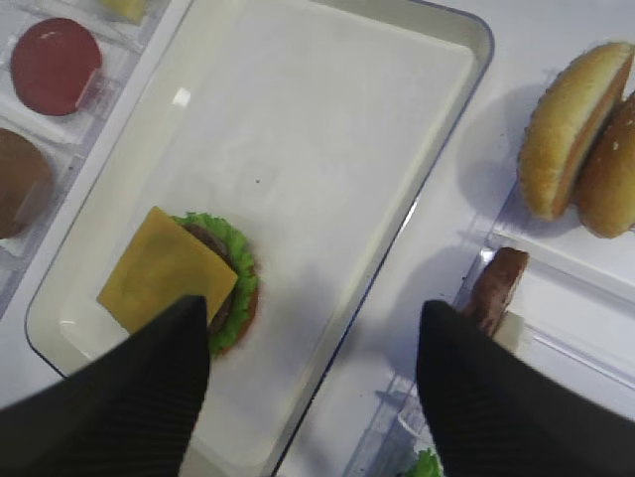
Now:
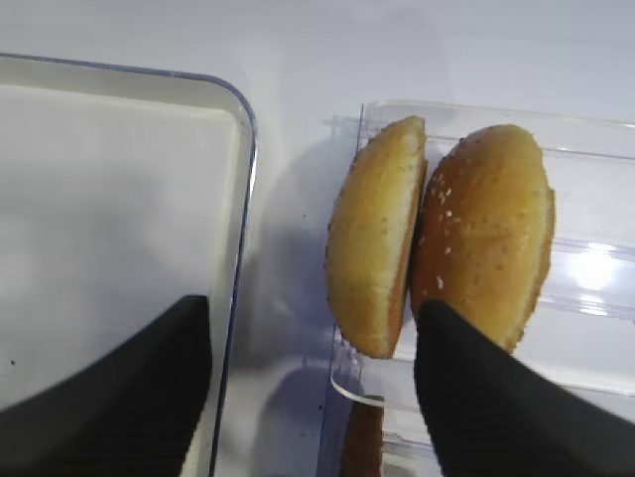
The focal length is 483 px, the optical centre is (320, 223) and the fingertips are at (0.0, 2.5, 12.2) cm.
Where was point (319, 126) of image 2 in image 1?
[538, 73]
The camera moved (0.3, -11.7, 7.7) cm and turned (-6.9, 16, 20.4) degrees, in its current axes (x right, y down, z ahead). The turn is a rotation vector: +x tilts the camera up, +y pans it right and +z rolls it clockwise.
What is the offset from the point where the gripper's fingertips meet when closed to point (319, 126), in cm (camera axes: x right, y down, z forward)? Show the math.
Match in image 1: (538, 73)
Lens distortion: small
With the camera's turn undone = (538, 73) rotated by (6.9, -16, -20.4) degrees = (327, -24)
Parallax in y = -24 - 126 = -150 px
Pixels from centre = -24 - 223 = -247 px
Depth = (focal length * move down - pixels from centre * move ahead) / parallax = (483 * (-11.7) - (-247) * 7.7) / (-150) = (-5651.1 - (-1901.9)) / (-150) = -3749.2 / (-150) = 25.0 cm
Right of the camera = (x - centre x) * depth / focal length = (319 - 320) * 25.0 / 483 = -0.1 cm
Down from the camera = (y - centre y) * depth / focal length = (126 - 223) * 25.0 / 483 = -5.0 cm
From the fingertips = (right, down, depth) - fingertips = (-0.1, -5.0, 25.0) - (0.0, 2.5, 12.2) = (-0.1, -7.5, 12.8) cm
Between the fingers? no
